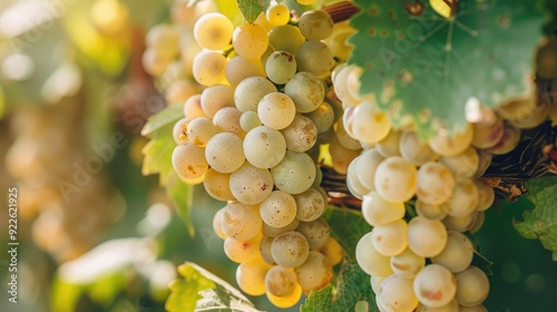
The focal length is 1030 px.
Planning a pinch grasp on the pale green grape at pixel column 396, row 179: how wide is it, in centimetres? 1.5 centimetres
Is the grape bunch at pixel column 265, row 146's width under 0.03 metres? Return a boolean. False
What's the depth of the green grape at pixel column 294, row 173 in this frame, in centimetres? 37.7 centimetres
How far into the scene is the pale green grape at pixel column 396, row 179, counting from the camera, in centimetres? 33.2 centimetres
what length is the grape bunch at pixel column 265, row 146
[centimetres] 10.9 centimetres
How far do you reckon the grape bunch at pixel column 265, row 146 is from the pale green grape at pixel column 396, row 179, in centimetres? 5.9 centimetres
